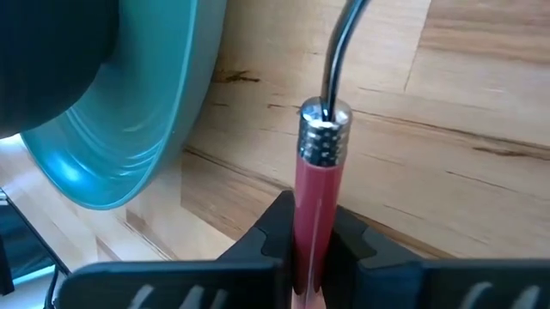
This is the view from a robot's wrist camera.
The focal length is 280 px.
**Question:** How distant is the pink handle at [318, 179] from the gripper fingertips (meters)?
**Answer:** 0.051 m

